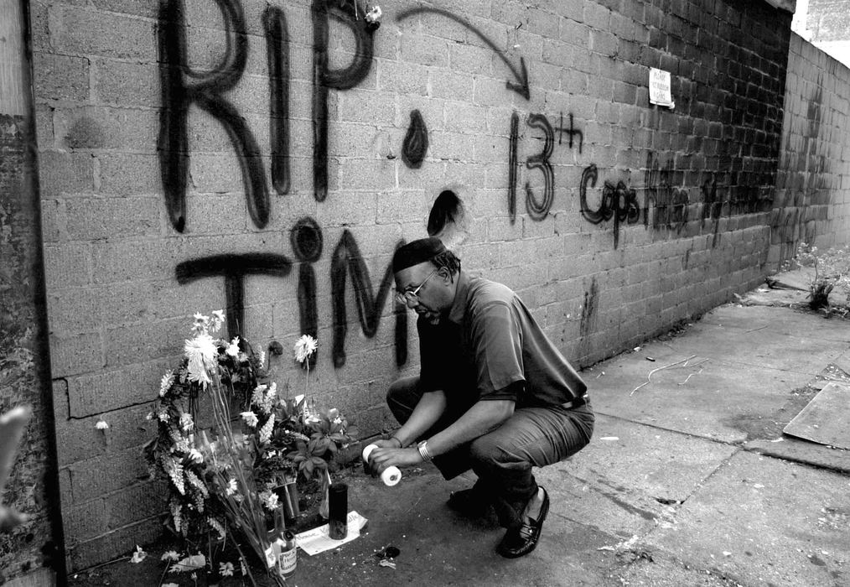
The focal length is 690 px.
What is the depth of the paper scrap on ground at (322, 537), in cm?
301.8
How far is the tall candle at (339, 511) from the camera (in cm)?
300.2
